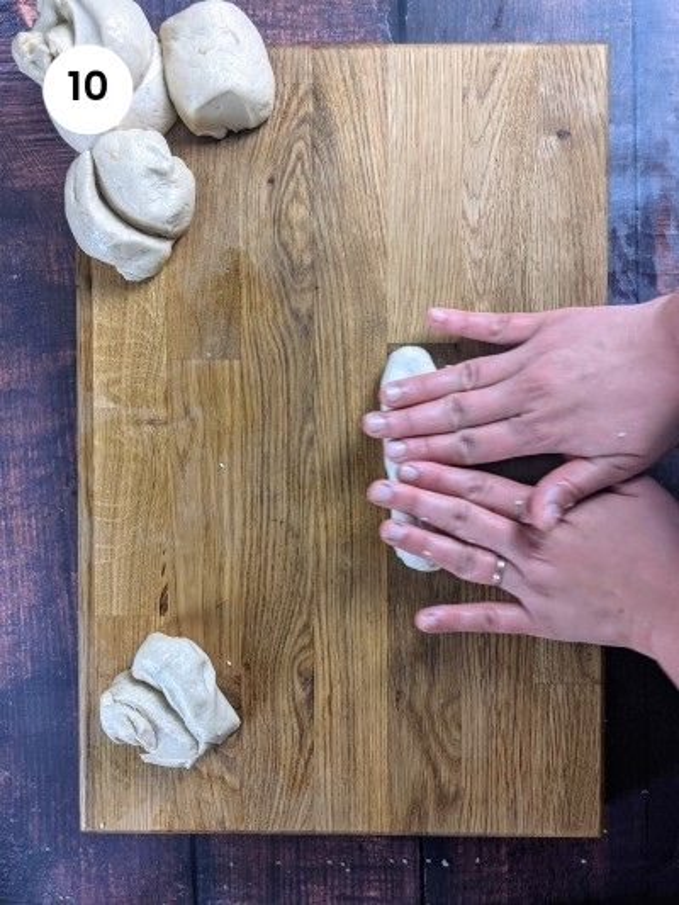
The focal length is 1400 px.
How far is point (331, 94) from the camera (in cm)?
72.9
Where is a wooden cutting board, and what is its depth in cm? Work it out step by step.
Location: (296, 454)
Edge pixels: (282, 827), (384, 53)
Span in the image = √((384 - 282)² + (827 - 53)²) = 781 px
Actual span ≈ 40.6 cm
Depth = focal length × actual span / span in the image = 1400 × 40.6 / 781 = 72.8 cm
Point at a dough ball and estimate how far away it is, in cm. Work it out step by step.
Location: (109, 228)
Edge pixels: (67, 174), (151, 275)
Span in the image = √((151 - 67)² + (275 - 174)²) = 131 px
Actual span ≈ 6.6 cm
Depth = focal length × actual span / span in the image = 1400 × 6.6 / 131 = 70.5 cm
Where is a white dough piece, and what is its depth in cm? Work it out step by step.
Location: (399, 372)
Edge pixels: (404, 347), (409, 567)
Span in the image = √((409 - 404)² + (567 - 347)²) = 220 px
Actual span ≈ 11.3 cm
Depth = focal length × actual span / span in the image = 1400 × 11.3 / 220 = 71.9 cm
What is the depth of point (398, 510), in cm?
71.1
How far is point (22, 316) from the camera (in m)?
0.792
